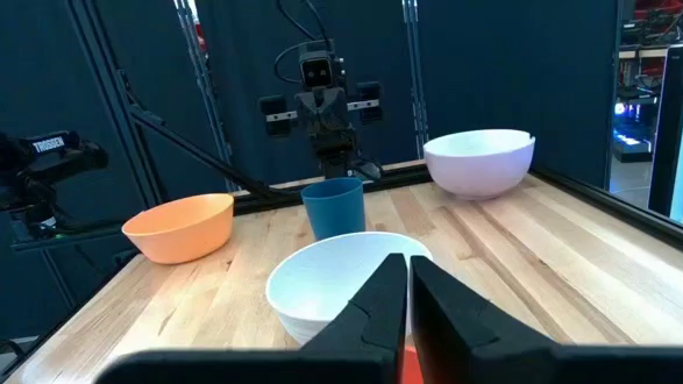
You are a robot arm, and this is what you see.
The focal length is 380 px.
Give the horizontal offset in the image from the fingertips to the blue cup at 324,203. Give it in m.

0.069 metres to the left, roughly.

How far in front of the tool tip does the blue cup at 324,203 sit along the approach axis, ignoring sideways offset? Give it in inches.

Around 13.1 inches to go.

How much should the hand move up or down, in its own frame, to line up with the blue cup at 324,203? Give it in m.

It's 0.096 metres down.

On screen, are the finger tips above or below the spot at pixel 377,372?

In the camera image, the finger tips are above the spot at pixel 377,372.

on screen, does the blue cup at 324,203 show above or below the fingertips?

The blue cup at 324,203 appears above the fingertips in the picture.

